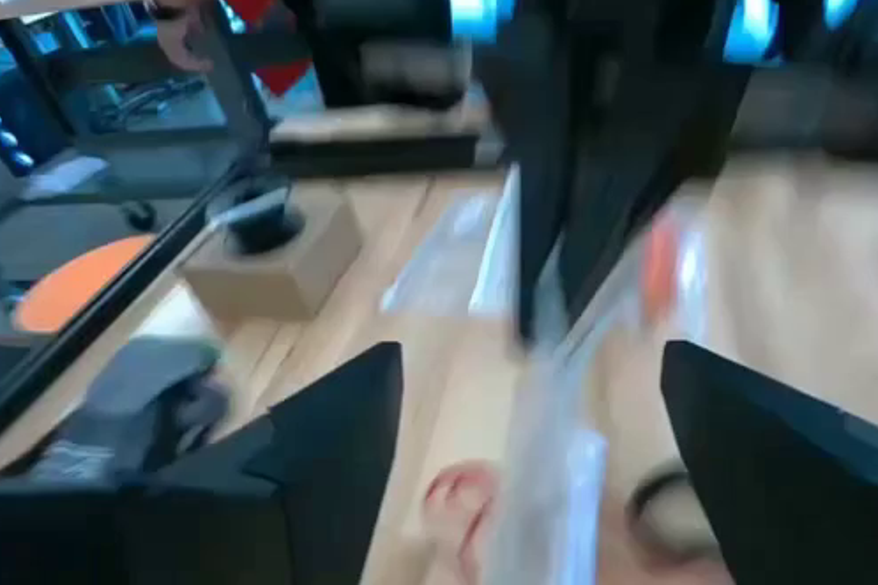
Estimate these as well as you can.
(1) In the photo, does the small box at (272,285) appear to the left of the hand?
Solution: Yes.
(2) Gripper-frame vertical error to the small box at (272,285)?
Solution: The gripper should go 0.100 m down.
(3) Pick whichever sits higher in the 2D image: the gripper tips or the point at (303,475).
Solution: The gripper tips are higher in the 2D image.
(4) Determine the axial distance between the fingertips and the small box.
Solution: 0.302 m along the approach axis.
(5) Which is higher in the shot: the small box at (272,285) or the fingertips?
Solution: The small box at (272,285) is higher in the shot.
